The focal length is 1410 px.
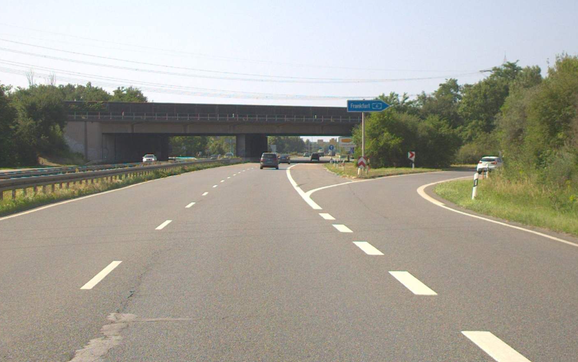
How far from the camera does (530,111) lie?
6404cm

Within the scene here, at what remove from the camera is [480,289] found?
16.5 meters

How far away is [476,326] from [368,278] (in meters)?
4.97

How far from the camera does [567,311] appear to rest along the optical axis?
14262 mm

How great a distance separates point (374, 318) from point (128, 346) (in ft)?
10.0

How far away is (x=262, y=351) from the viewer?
10941 mm

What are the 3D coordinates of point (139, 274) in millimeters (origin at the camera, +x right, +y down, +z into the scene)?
(-1873, 1160, 17637)

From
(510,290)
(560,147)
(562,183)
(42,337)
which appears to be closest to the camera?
(42,337)

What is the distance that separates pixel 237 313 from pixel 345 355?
2.79m

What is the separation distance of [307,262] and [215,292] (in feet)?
15.0

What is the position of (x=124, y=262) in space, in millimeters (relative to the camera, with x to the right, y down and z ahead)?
(-2218, 1095, 19000)

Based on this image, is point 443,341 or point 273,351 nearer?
point 273,351

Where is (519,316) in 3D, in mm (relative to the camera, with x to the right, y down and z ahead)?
(2238, 1300, 13770)

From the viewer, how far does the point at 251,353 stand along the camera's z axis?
35.8 ft

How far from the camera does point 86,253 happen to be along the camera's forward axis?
2079 cm

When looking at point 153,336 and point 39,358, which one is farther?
point 153,336

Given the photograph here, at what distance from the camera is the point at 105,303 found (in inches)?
558

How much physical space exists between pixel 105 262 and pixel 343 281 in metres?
3.68

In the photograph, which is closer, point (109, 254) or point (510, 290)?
point (510, 290)

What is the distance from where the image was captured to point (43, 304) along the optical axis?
1401 cm

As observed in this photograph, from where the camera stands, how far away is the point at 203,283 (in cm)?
1658

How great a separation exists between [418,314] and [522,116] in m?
54.1

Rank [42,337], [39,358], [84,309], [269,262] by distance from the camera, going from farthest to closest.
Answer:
[269,262] → [84,309] → [42,337] → [39,358]
